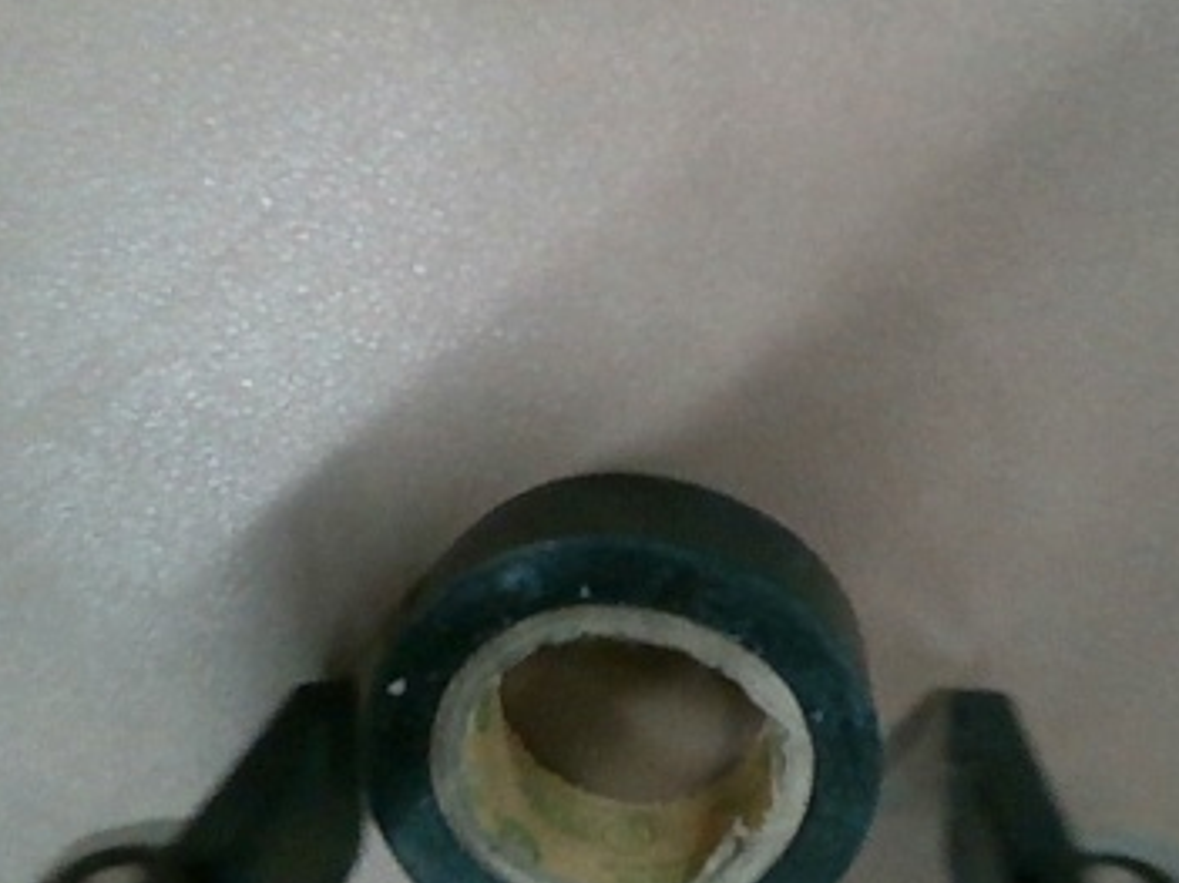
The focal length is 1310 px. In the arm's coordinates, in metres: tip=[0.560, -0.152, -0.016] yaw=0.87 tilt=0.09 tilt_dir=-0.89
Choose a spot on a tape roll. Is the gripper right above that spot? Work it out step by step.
Tape roll: at (626, 726)
Going straight down, the gripper lands at: (650, 798)
Offset right in the image ~ -0.001 m
Offset up in the image ~ 0.018 m
Image right, in the arm's axes = (cos(yaw), sin(yaw)) = (cos(0.87), sin(0.87)) = (0.645, 0.764)
Image up, in the arm's axes = (-sin(yaw), cos(yaw)) = (-0.764, 0.645)
Move = offset right * image right + offset up * image up = -0.001 * (0.645, 0.764) + 0.018 * (-0.764, 0.645) = (-0.014, 0.011) m
Goal = tip + move = (0.560, -0.152) + (-0.014, 0.011) = (0.546, -0.141) m
Distance to move = sqrt((-0.014)**2 + 0.011**2) = 0.018 m
Lined up (within 0.02 m)? 0.018 < 0.02, so yes
